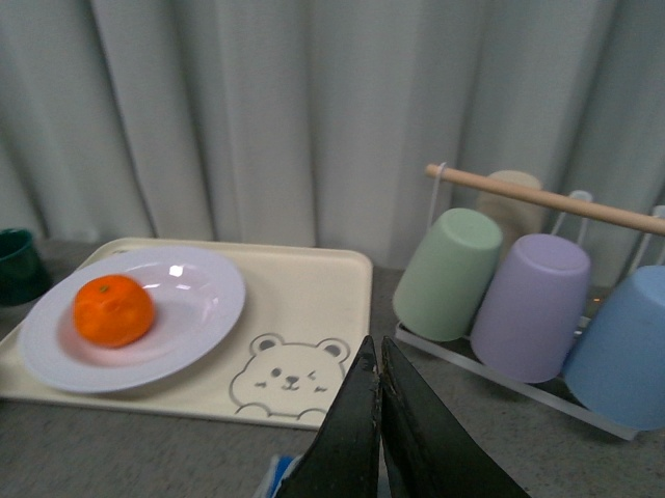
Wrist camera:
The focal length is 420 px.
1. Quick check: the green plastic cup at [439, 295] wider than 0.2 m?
Nope.
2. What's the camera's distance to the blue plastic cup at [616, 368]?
~0.286 m.
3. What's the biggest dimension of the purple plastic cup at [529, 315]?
~0.118 m.
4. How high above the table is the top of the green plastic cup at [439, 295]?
~0.162 m.
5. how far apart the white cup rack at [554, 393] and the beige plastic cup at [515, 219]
~0.173 m.
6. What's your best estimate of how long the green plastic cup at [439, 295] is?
~0.121 m.
